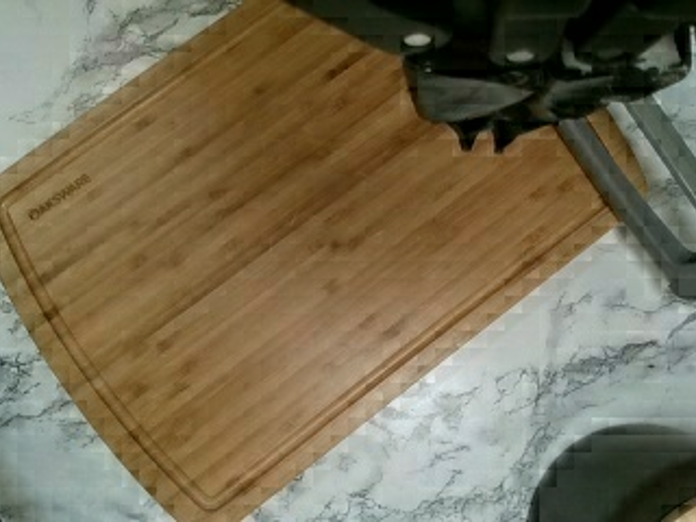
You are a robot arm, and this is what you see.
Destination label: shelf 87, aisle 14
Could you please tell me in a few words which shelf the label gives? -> Shelf 87
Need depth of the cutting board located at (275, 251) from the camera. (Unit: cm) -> About 47.6 cm.
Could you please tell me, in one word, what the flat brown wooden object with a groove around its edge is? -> Board
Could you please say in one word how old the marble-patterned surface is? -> Unknown
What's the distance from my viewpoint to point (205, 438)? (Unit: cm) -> 46.4 cm from the camera.
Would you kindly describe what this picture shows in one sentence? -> A wooden cutting board lies on a white and grey marble-patterned surface, with dark gripper parts at the top and a dark rounded object in the bottom right corner.
